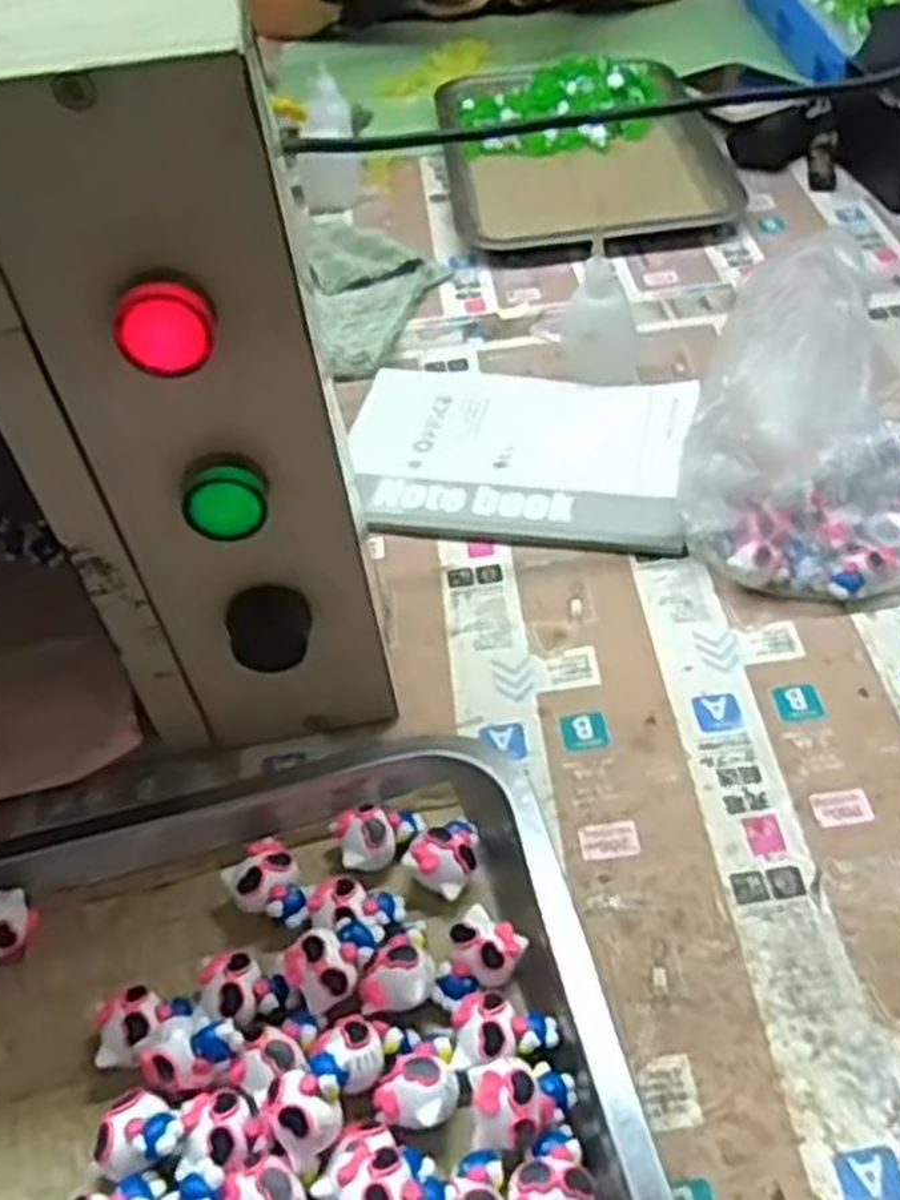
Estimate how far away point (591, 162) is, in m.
0.825
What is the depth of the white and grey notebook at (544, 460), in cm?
59.2
